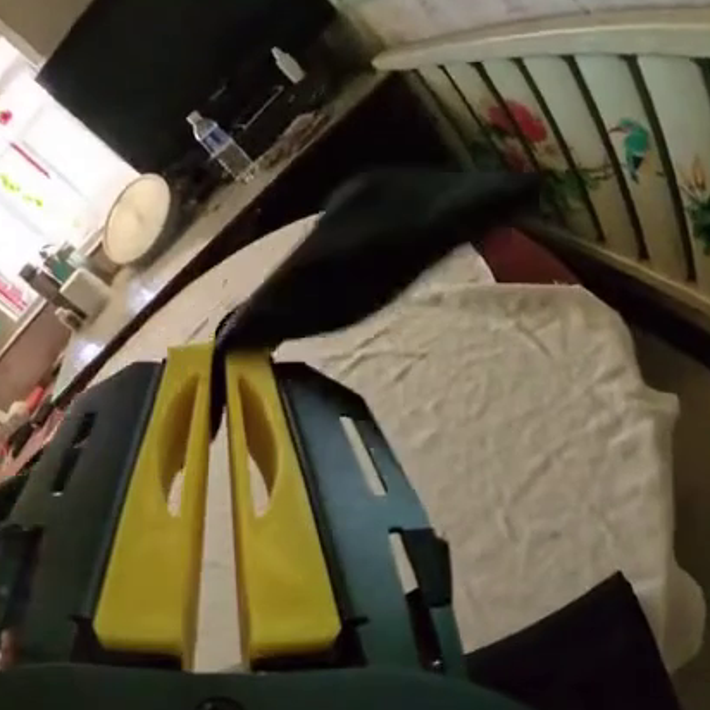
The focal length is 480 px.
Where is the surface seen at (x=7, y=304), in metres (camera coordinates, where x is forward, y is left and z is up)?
(1.741, 1.520, 0.235)

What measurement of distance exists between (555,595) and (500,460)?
0.123 meters

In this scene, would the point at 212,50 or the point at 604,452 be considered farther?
the point at 212,50

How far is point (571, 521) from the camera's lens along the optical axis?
33.9 centimetres

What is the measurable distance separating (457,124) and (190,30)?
844mm

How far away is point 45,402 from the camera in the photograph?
1.537 metres

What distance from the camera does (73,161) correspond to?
66.55 inches

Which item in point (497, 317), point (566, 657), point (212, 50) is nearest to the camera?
point (566, 657)

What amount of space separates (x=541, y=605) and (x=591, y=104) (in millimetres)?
794

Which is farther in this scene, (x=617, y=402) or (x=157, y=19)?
(x=157, y=19)

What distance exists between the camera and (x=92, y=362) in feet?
3.905

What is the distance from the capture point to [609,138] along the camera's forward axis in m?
0.791

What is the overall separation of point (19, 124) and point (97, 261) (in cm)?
71.0

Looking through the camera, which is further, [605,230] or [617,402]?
[605,230]

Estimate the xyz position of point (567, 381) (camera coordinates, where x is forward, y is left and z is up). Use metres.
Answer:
(0.414, -0.188, -0.022)

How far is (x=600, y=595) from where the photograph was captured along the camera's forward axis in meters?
0.290

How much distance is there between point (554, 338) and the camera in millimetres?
448

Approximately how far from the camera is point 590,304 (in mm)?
443

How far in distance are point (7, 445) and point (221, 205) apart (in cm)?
129.5

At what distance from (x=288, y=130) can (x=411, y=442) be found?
1.112 meters

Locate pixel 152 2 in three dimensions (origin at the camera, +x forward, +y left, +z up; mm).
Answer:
(1136, 536, 1080)

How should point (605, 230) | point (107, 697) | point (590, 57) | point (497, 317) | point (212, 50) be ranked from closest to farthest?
point (107, 697)
point (497, 317)
point (590, 57)
point (605, 230)
point (212, 50)

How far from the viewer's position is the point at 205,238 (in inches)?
48.18
